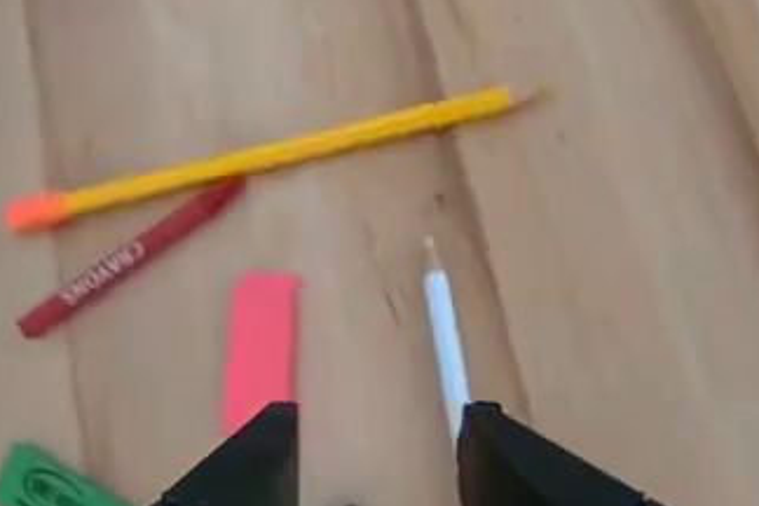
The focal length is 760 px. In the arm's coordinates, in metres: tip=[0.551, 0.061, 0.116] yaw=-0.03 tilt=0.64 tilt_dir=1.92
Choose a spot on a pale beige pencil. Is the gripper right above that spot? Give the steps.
Pale beige pencil: pixel (450, 354)
Going straight down, the gripper lands at: (457, 455)
Error right in the image: about -0.001 m
Error up in the image: about 0.028 m
Image right, in the arm's axes = (cos(yaw), sin(yaw)) = (cos(-0.03), sin(-0.03)) = (1.000, -0.030)
Image up, in the arm's axes = (-sin(yaw), cos(yaw)) = (0.030, 1.000)
Move = error right * image right + error up * image up = -0.001 * (1.000, -0.030) + 0.028 * (0.030, 1.000) = (0.000, 0.028) m
Goal = tip + move = (0.551, 0.061) + (0.000, 0.028) = (0.551, 0.089) m
Distance to move = sqrt(0.000^2 + 0.028^2) = 0.028 m
Lined up (within 0.02 m)? 0.028 >= 0.02, so no
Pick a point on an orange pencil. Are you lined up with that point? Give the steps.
Orange pencil: pixel (277, 155)
Going straight down, the gripper lands at: (457, 455)
Error right in the image: about -0.052 m
Error up in the image: about 0.092 m
Image right, in the arm's axes = (cos(yaw), sin(yaw)) = (cos(-0.03), sin(-0.03)) = (1.000, -0.030)
Image up, in the arm's axes = (-sin(yaw), cos(yaw)) = (0.030, 1.000)
Move = error right * image right + error up * image up = -0.052 * (1.000, -0.030) + 0.092 * (0.030, 1.000) = (-0.049, 0.094) m
Goal = tip + move = (0.551, 0.061) + (-0.049, 0.094) = (0.502, 0.155) m
Distance to move = sqrt((-0.049)^2 + 0.094^2) = 0.106 m
Lined up (within 0.02 m)? 0.106 >= 0.02, so no
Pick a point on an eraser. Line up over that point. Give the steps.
Eraser: pixel (256, 352)
Going straight down, the gripper lands at: (457, 455)
Error right in the image: about -0.059 m
Error up in the image: about 0.030 m
Image right, in the arm's axes = (cos(yaw), sin(yaw)) = (cos(-0.03), sin(-0.03)) = (1.000, -0.030)
Image up, in the arm's axes = (-sin(yaw), cos(yaw)) = (0.030, 1.000)
Move = error right * image right + error up * image up = -0.059 * (1.000, -0.030) + 0.030 * (0.030, 1.000) = (-0.058, 0.032) m
Goal = tip + move = (0.551, 0.061) + (-0.058, 0.032) = (0.493, 0.093) m
Distance to move = sqrt((-0.058)^2 + 0.032^2) = 0.066 m
Lined up already (within 0.02 m)? 0.066 >= 0.02, so no
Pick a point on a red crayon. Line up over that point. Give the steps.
Red crayon: pixel (113, 275)
Going straight down, the gripper lands at: (457, 455)
Error right in the image: about -0.109 m
Error up in the image: about 0.058 m
Image right, in the arm's axes = (cos(yaw), sin(yaw)) = (cos(-0.03), sin(-0.03)) = (1.000, -0.030)
Image up, in the arm's axes = (-sin(yaw), cos(yaw)) = (0.030, 1.000)
Move = error right * image right + error up * image up = -0.109 * (1.000, -0.030) + 0.058 * (0.030, 1.000) = (-0.107, 0.061) m
Goal = tip + move = (0.551, 0.061) + (-0.107, 0.061) = (0.444, 0.122) m
Distance to move = sqrt((-0.107)^2 + 0.061^2) = 0.123 m
Lined up already (within 0.02 m)? 0.123 >= 0.02, so no
